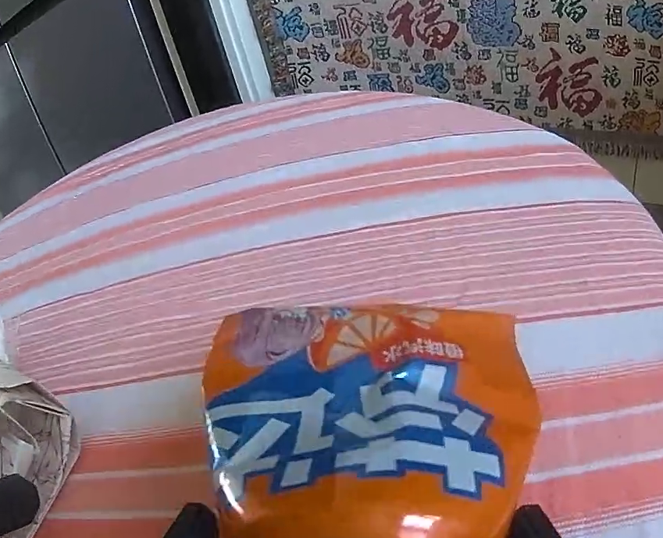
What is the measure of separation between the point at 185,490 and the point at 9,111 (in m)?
1.316

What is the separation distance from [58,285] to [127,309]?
0.089 meters

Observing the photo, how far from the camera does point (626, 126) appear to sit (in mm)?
727

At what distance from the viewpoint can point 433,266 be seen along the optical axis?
20.2 cm

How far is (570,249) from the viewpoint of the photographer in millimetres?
194

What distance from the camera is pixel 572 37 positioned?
0.667 m

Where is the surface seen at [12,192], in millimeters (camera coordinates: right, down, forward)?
(-982, -295, 1243)

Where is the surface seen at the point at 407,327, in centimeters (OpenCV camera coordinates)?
(1.8, 1.4, 11.1)

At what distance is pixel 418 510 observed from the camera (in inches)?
3.08

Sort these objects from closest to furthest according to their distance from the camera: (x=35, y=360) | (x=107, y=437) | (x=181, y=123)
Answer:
(x=107, y=437) → (x=35, y=360) → (x=181, y=123)

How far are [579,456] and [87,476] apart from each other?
0.170 metres

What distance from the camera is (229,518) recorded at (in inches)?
3.43

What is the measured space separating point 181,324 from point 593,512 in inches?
7.07

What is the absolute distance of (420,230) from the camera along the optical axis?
0.743 feet

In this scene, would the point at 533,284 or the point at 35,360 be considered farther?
the point at 35,360

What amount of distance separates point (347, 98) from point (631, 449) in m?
0.397

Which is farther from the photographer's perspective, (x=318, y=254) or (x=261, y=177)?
(x=261, y=177)

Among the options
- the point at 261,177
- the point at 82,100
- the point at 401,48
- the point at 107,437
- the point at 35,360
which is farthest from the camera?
the point at 82,100

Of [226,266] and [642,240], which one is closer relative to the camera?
[642,240]

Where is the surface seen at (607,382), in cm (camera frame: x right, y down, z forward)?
(9.0, 3.3, 13.5)

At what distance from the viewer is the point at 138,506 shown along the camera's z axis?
136 mm

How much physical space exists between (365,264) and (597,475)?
132mm

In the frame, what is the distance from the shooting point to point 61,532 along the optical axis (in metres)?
0.132
